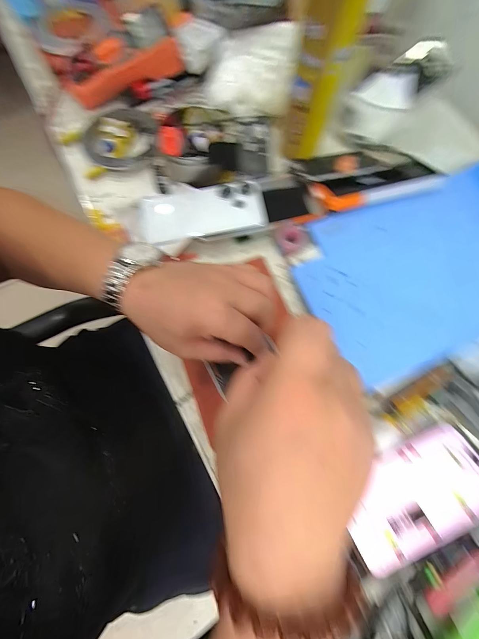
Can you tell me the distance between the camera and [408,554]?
0.824 feet

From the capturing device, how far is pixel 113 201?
400 millimetres

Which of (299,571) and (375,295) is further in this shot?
(375,295)

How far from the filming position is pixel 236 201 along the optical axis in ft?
1.19

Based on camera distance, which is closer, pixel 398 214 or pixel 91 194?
pixel 398 214

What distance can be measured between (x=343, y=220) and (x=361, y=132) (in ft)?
0.57

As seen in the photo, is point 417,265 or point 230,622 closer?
point 230,622

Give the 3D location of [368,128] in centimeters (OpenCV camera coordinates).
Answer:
(19.6, -29.0, 40.7)

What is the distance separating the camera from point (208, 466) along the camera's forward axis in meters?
0.29

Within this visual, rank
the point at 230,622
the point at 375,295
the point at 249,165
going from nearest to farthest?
1. the point at 230,622
2. the point at 375,295
3. the point at 249,165

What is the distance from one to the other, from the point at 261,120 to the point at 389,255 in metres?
0.25

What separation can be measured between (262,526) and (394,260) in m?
0.34

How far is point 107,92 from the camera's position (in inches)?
16.95

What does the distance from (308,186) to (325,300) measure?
0.16 m

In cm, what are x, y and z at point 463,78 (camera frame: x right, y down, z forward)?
(42.0, -45.1, 50.3)

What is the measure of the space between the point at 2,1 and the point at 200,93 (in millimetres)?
466

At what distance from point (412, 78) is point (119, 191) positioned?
44.1 cm

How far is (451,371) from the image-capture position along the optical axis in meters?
0.32

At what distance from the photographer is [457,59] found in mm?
476

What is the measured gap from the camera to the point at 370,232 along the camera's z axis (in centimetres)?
35.0

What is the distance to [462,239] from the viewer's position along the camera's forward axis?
35.6cm

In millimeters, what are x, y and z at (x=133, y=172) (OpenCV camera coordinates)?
(-156, -217, 397)

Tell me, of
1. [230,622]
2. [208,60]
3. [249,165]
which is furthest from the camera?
[208,60]
